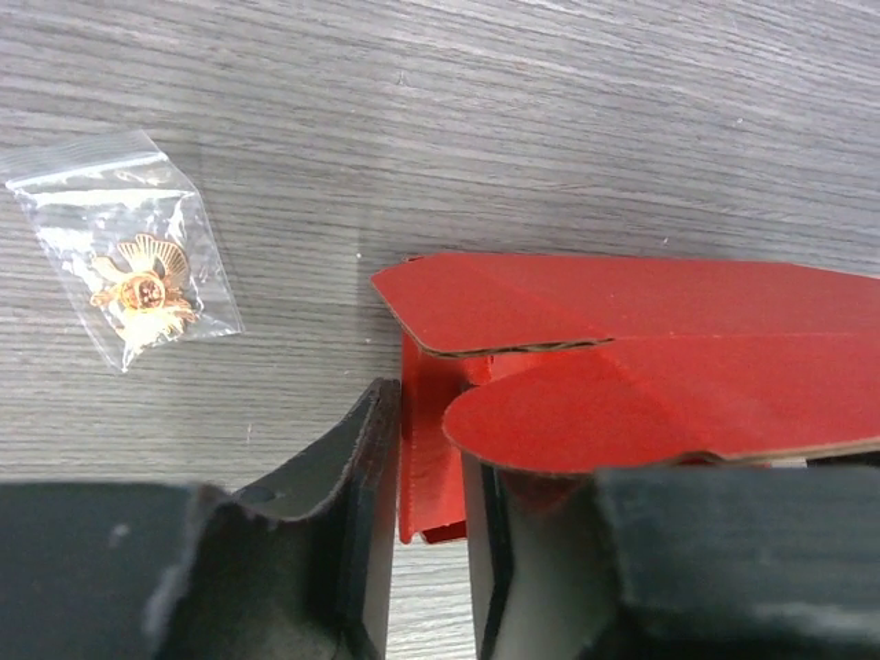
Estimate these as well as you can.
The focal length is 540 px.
Q1. Suppose a robot must pull the small plastic bag seen at (x=117, y=216), not push it, so it ends up further off-centre in the image. Which side of the small plastic bag seen at (x=117, y=216) should the gripper hold, left or right?
A1. left

Q2. To move the gold trinket closer to the middle of the picture, which way would it have to go, left or right?
A2. right

Q3. Should someone behind the camera, looking the same way, grab the gold trinket with their left or right hand to avoid reaching across their body?
A3. left

